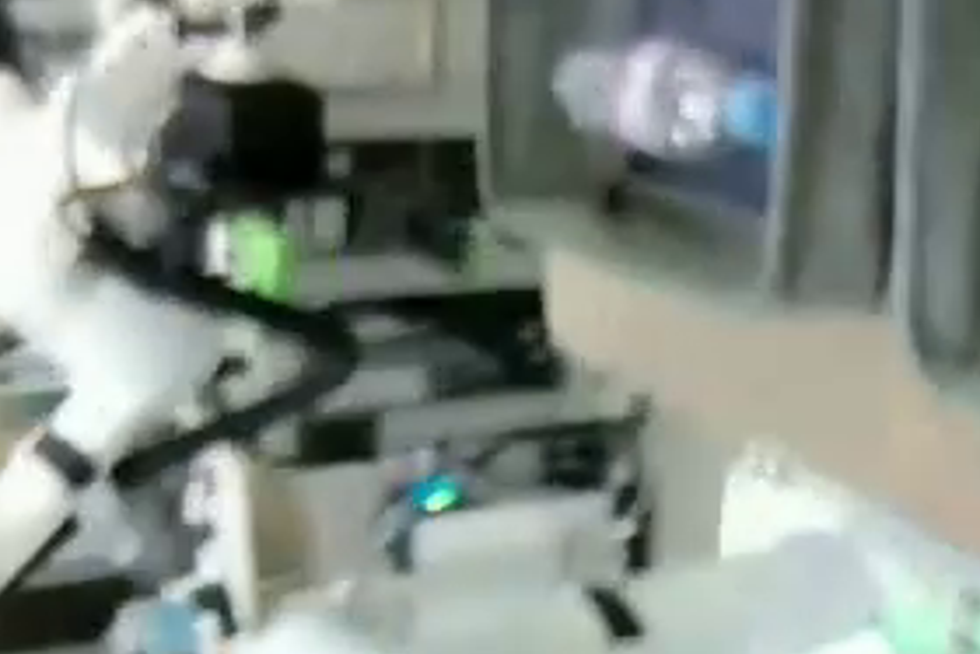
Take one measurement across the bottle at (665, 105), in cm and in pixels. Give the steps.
Physical size ≈ 6.3 cm
Endpoints: (665, 40), (665, 159)
Apparent size = 159 - 40 = 119 px
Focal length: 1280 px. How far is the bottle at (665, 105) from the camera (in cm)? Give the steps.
Depth = focal length · physical size / apparent size = 1280 · 6.3 / 119 = 67.8 cm
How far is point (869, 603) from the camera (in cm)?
80.7
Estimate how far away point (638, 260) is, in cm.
61.3
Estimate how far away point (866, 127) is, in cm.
50.4
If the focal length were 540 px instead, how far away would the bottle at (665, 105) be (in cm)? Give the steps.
Depth = focal length · physical size / apparent size = 540 · 6.3 / 119 = 28.6 cm
